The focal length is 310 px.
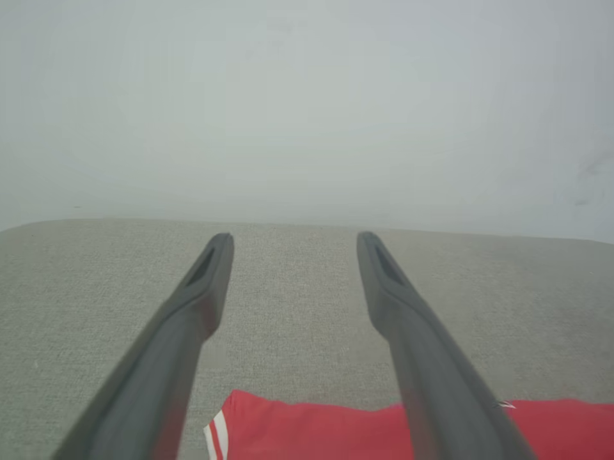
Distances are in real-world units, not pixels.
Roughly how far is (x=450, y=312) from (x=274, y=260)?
21.0 cm

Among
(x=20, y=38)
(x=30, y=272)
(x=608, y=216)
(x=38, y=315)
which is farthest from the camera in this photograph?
(x=608, y=216)

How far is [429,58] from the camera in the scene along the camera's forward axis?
1.802 ft

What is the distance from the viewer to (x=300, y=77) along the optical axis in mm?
542

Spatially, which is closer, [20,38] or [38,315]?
[38,315]

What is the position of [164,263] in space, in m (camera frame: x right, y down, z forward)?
(-0.170, 0.040, 0.373)

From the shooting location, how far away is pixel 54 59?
492mm

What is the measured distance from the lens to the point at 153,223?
471 millimetres

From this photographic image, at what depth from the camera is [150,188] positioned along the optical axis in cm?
61.6

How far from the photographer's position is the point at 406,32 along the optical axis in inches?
20.67

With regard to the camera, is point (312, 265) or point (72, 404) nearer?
point (72, 404)

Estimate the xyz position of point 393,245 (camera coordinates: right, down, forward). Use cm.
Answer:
(12.7, 2.2, 46.5)

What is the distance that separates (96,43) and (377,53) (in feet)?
1.541

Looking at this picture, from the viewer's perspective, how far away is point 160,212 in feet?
2.096

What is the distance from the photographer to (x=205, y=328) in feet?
0.263

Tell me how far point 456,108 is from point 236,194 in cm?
46.5

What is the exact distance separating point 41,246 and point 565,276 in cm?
70.2

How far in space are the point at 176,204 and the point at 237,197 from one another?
125mm

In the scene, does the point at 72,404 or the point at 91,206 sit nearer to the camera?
the point at 72,404

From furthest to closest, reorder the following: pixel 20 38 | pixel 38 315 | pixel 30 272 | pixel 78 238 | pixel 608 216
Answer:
1. pixel 608 216
2. pixel 20 38
3. pixel 78 238
4. pixel 30 272
5. pixel 38 315

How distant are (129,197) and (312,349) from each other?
0.524m

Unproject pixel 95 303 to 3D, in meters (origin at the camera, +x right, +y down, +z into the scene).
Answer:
(-0.206, 0.072, 0.303)

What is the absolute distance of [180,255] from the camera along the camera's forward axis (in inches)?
15.46
